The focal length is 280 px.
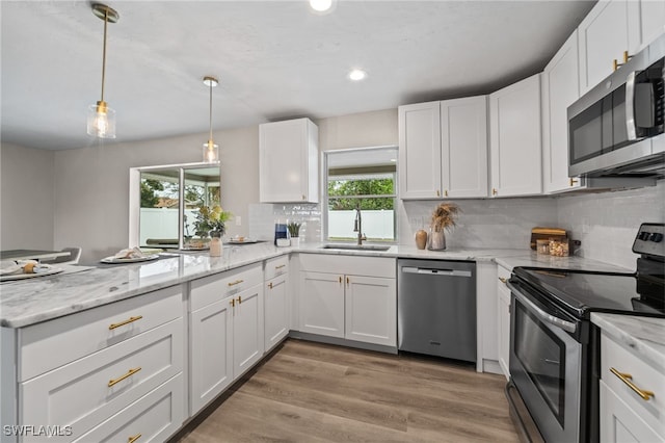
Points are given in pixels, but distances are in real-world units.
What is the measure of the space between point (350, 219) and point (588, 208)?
2.16m

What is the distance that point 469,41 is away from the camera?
6.51 ft

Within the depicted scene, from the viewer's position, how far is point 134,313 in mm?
1275

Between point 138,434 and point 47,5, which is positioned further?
point 47,5

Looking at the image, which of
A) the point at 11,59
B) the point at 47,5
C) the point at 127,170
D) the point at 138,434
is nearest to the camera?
the point at 138,434

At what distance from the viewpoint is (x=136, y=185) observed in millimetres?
4570

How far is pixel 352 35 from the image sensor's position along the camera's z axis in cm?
193

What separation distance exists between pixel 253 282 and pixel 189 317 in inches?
25.2

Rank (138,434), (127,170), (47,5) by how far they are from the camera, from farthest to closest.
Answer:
(127,170) → (47,5) → (138,434)

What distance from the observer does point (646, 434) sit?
730mm

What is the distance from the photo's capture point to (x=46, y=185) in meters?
4.89

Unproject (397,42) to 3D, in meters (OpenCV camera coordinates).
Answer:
(0.46, -1.26, 2.00)

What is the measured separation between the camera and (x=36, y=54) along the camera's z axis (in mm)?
2111

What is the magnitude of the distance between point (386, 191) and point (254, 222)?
5.86 ft

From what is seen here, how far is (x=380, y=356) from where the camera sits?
255 cm

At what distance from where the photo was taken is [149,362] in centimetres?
135

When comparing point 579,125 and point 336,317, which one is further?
point 336,317

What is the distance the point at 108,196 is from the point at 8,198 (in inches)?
55.7

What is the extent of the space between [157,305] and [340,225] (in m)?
2.35

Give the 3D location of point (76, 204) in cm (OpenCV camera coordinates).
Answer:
(-438, -29, 485)

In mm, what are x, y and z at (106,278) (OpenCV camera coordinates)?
(-1140, 286, 1430)

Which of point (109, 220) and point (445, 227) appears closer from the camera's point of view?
point (445, 227)

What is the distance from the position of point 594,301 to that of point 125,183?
564 cm
